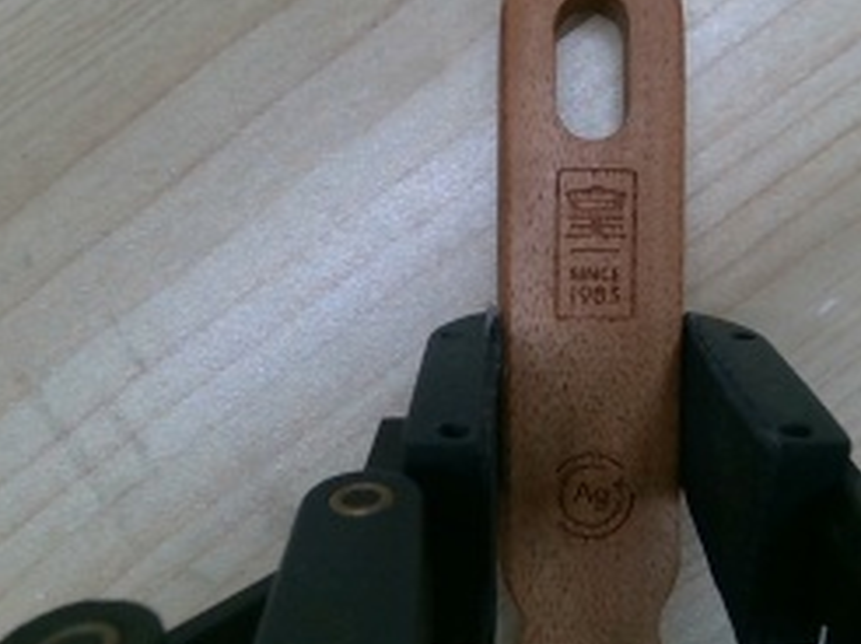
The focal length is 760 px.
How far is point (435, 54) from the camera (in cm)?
11.1
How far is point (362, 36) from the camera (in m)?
0.111
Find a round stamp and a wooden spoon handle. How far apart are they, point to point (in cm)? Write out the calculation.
Round stamp: pixel (596, 495), depth: about 8.9 cm
Wooden spoon handle: pixel (589, 190), depth: about 8.8 cm
Difference across the image: about 3.6 cm
Depth difference = 8.9 - 8.8 = 0.1 cm
Distance = sqrt(difference across the image^2 + depth difference^2) = sqrt(3.6^2 + 0.1^2) = 3.6 cm
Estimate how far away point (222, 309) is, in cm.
11.3
